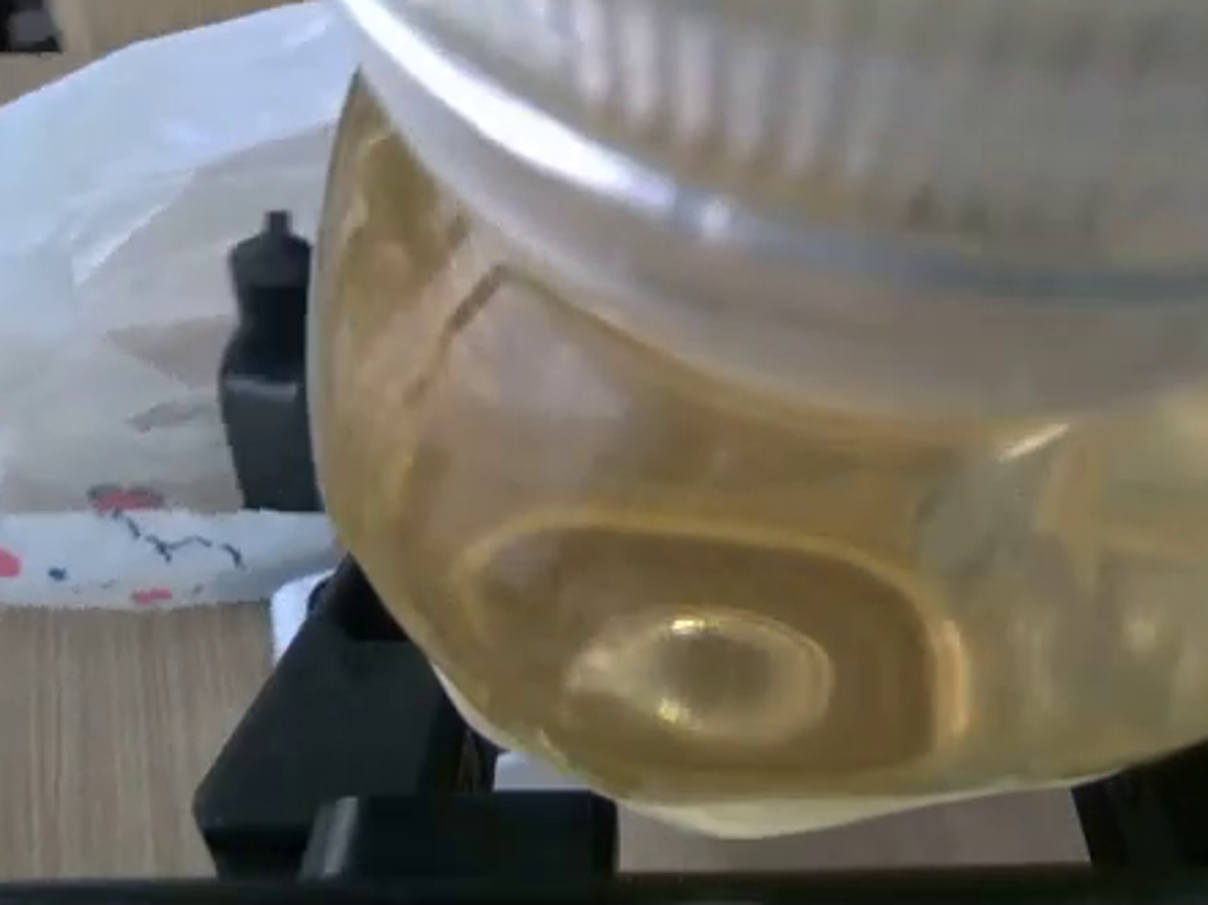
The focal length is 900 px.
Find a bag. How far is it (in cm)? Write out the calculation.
Position in the image: (15, 299)
Endpoints: (77, 72), (77, 605)
Apparent size = 605 - 72 = 533 px
Real size: about 20.1 cm
Distance = focal length * real size / apparent size = 900 * 20.1 / 533 = 33.9 cm
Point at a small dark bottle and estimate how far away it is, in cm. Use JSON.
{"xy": [266, 408], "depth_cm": 34.4}
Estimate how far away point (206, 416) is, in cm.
42.7
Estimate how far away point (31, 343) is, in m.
0.386
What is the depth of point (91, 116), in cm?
33.3
